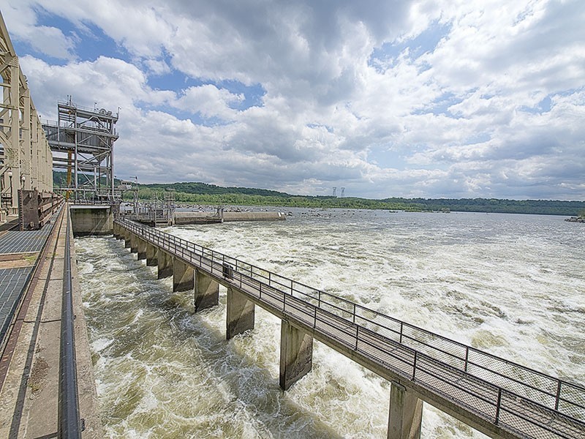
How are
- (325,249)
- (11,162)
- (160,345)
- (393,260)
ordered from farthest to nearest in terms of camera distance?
1. (325,249)
2. (393,260)
3. (11,162)
4. (160,345)

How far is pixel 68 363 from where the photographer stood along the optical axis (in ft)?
9.85

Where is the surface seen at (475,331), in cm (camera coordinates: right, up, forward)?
(975, -594, 1473)

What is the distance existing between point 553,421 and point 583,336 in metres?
13.5

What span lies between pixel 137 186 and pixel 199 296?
4904cm

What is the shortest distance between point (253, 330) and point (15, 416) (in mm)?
10914

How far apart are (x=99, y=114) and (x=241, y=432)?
55612mm

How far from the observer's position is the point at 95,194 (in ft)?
157

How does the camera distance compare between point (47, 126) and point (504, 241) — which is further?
point (504, 241)

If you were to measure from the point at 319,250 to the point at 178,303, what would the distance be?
21.0 m

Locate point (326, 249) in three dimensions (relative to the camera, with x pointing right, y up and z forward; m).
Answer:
(4.39, -3.92, 35.78)

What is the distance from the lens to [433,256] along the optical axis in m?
33.7

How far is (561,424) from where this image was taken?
572 centimetres

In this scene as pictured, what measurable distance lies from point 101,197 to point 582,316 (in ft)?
195

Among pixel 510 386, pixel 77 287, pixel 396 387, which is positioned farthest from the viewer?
pixel 510 386

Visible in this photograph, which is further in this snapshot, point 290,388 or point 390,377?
point 290,388

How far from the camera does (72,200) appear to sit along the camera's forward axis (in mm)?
46094

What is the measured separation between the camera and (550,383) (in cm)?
1067

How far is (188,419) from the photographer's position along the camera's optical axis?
27.4ft

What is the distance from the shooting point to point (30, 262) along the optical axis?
30.8 ft

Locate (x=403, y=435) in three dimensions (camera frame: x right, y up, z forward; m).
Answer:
(2.77, -5.41, 6.93)

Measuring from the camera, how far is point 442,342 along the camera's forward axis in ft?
43.0

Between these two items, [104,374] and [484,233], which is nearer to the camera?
[104,374]
